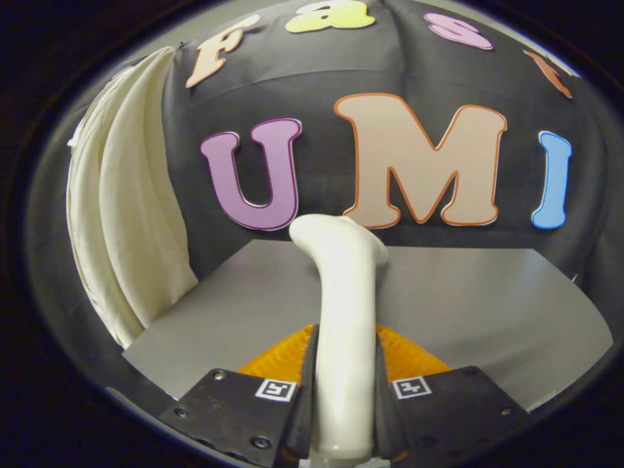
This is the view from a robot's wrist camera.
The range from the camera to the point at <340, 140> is 38.4 cm.
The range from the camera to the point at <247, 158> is 45.8 cm.
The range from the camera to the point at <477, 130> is 28.6 cm.
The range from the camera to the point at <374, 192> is 40.9 cm.
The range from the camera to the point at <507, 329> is 10.6 cm.
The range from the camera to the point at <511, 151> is 27.2 cm.
